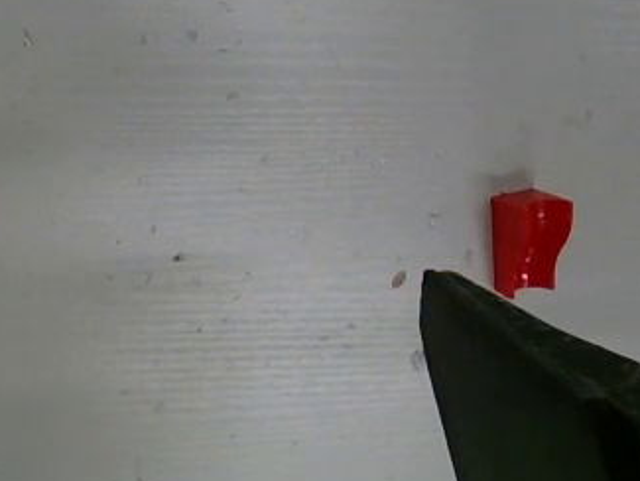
1. Estimate how far point [123, 81] lies from point [258, 172] in the physical scene. [cm]
4.7cm
2. From point [345, 355], how far is point [221, 117] (cm)?
8.6cm
3. Point [349, 330] from point [595, 156], distance (cm)?
9.8cm
4. Tell me: point [345, 355] or point [26, 75], which is nearer the camera?
point [26, 75]
